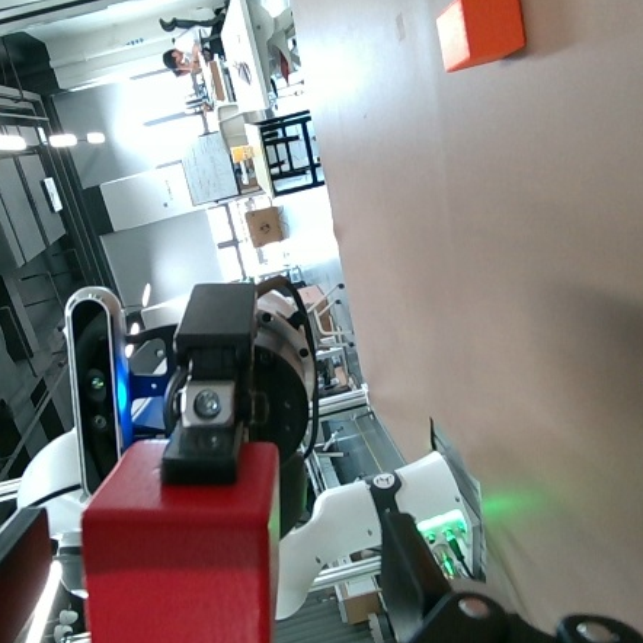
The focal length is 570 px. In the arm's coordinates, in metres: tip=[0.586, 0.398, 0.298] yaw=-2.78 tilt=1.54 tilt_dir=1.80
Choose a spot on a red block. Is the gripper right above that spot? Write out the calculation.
Red block: at (184, 565)
Where the gripper would land: (221, 524)
Gap right in the picture: about 0.009 m (as if seen from straight overhead; perspective puts the point's pixel left of the landing spot)
Gap up in the picture: about 0.000 m
Picture right, in the arm's axes = (cos(yaw), sin(yaw)) = (cos(-2.78), sin(-2.78)) = (-0.935, -0.354)
Picture up, in the arm's axes = (-sin(yaw), cos(yaw)) = (0.354, -0.935)
Move = gap right * picture right + gap up * picture up = 0.009 * (-0.935, -0.354) + 0.000 * (0.354, -0.935) = (-0.008, -0.003) m
Target = tip + move = (0.586, 0.398) + (-0.008, -0.003) = (0.578, 0.395) m
Length of the move = sqrt((-0.008)^2 + (-0.003)^2) = 0.009 m
Lined up (within 0.02 m)? 0.009 < 0.02, so yes
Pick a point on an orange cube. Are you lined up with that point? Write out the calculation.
Orange cube: at (480, 28)
Where the gripper would land: (221, 524)
Gap right in the picture: about -0.239 m (as if seen from straight overhead; perspective puts the point's pixel right of the landing spot)
Gap up in the picture: about -0.272 m (as if seen from straight overhead; perspective puts the point's pixel above the landing spot)
Picture right, in the arm's axes = (cos(yaw), sin(yaw)) = (cos(-2.78), sin(-2.78)) = (-0.935, -0.354)
Picture up, in the arm's axes = (-sin(yaw), cos(yaw)) = (0.354, -0.935)
Move = gap right * picture right + gap up * picture up = -0.239 * (-0.935, -0.354) + (-0.272) * (0.354, -0.935) = (0.127, 0.339) m
Target = tip + move = (0.586, 0.398) + (0.127, 0.339) = (0.713, 0.737) m
Length of the move = sqrt(0.127^2 + 0.339^2) = 0.362 m
Lined up (within 0.02 m)? 0.362 >= 0.02, so no
